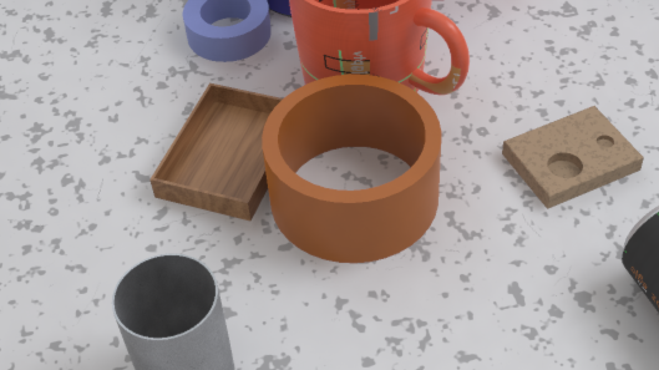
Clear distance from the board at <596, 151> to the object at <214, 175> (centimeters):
11.7 centimetres
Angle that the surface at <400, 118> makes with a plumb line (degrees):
0°
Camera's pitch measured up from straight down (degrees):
42°
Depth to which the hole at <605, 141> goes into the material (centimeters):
0.3 centimetres
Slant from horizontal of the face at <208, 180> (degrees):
0°
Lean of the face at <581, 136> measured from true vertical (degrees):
90°
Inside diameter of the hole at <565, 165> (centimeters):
1.9 centimetres
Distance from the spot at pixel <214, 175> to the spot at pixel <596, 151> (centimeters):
21.1 centimetres
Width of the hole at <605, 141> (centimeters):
1.0 centimetres
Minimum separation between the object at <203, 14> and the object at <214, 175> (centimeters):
3.5 centimetres
